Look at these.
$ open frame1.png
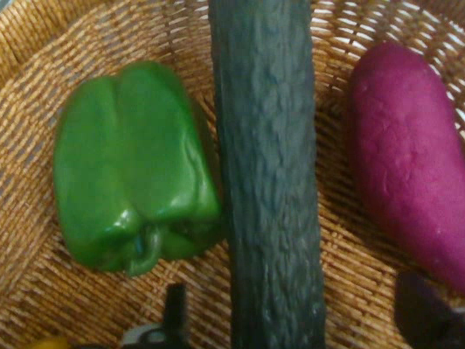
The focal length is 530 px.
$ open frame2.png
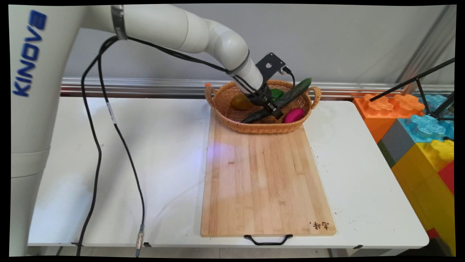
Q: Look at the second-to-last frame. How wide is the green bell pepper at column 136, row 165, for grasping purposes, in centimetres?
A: Just about 6.2 centimeters.
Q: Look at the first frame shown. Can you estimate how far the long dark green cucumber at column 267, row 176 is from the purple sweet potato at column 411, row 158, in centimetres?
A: About 7.3 centimeters, straight-line.
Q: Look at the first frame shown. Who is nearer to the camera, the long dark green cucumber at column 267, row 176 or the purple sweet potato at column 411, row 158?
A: The long dark green cucumber, it seems.
